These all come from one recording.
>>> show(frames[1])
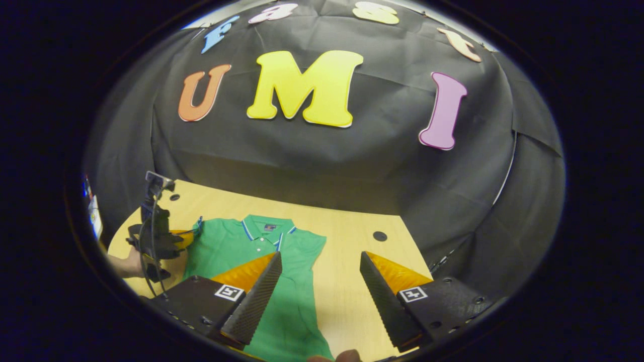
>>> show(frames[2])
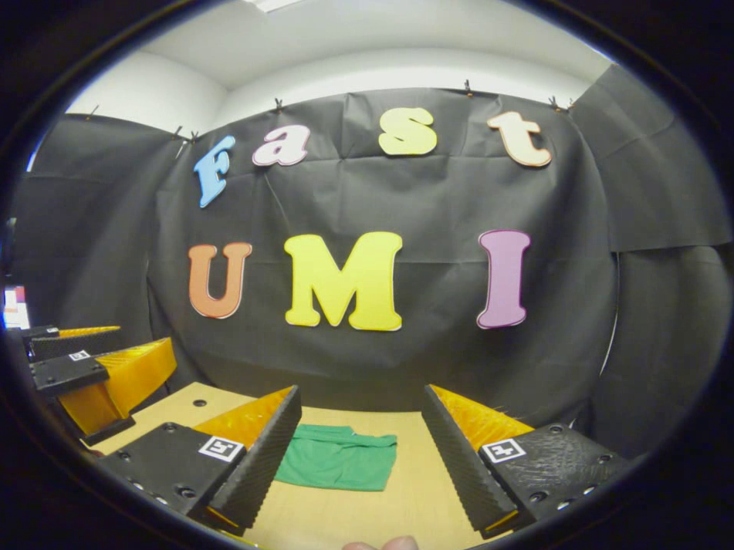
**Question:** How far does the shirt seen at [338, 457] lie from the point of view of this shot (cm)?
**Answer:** 45.1

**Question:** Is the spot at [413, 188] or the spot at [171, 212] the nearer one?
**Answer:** spot at [413, 188]

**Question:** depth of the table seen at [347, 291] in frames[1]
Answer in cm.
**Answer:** 30.4

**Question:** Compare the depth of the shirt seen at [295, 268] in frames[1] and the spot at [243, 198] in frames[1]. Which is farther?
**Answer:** spot at [243, 198] in frames[1]

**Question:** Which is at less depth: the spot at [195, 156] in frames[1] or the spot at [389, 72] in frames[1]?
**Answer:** spot at [389, 72] in frames[1]

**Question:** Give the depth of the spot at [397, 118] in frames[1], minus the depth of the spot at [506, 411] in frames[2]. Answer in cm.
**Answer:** -20.3

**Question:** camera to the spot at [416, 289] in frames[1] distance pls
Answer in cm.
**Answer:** 6.2

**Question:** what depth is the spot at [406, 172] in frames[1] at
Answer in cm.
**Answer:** 49.2

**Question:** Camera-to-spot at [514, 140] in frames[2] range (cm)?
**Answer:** 65.9

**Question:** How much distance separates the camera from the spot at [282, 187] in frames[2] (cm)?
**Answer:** 76.5

